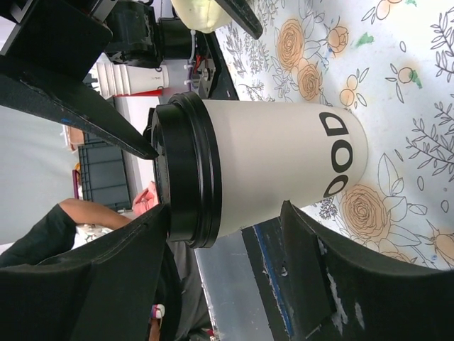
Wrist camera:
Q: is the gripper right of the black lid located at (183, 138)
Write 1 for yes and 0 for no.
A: 1
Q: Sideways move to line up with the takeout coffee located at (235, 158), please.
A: right 0.005 m
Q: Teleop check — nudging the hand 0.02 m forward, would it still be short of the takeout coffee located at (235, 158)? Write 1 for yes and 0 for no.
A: 0
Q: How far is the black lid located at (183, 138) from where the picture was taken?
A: 0.129 m
